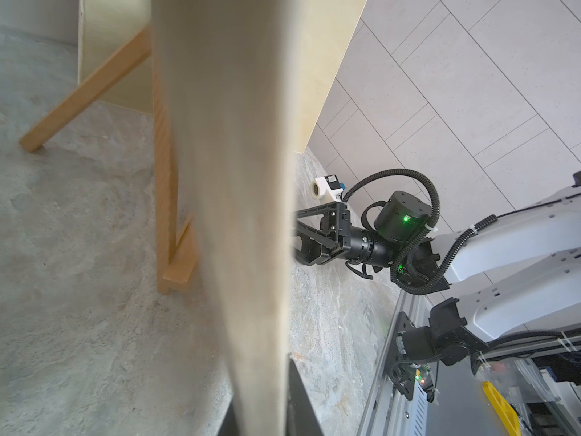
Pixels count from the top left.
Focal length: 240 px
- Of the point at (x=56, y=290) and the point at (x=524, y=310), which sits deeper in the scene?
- The point at (x=524, y=310) is the more distant one.
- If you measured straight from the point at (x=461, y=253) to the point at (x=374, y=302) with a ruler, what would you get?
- It comes to 21.5cm.
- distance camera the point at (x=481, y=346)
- It's about 44.4cm away.
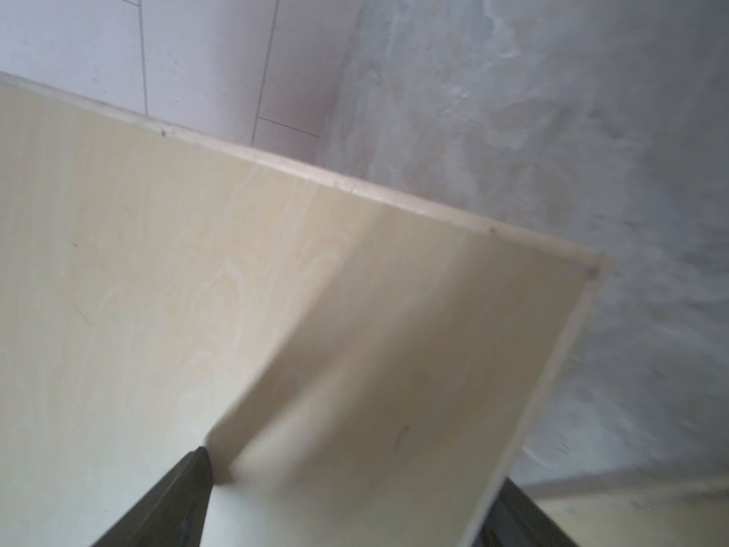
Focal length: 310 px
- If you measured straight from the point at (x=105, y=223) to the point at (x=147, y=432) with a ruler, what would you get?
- It comes to 6.0cm.
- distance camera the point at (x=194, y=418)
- It's about 8.2cm away.
